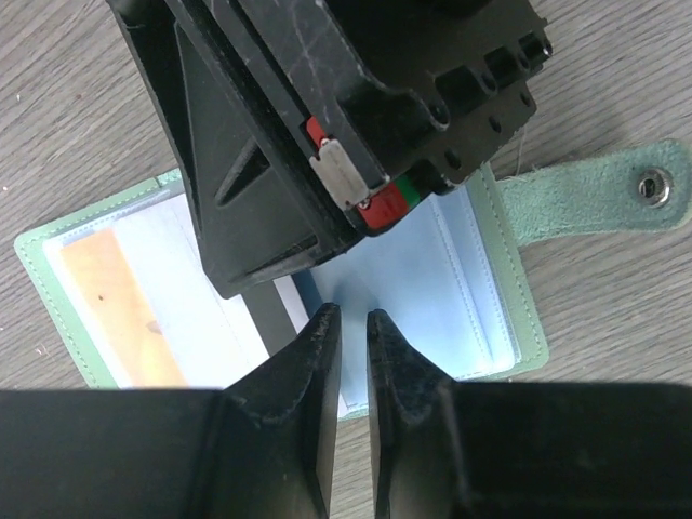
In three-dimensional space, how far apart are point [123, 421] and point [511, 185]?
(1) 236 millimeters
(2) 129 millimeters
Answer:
2
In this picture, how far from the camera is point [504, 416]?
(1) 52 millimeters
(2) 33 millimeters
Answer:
2
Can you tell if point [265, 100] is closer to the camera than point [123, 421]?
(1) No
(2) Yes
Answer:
1
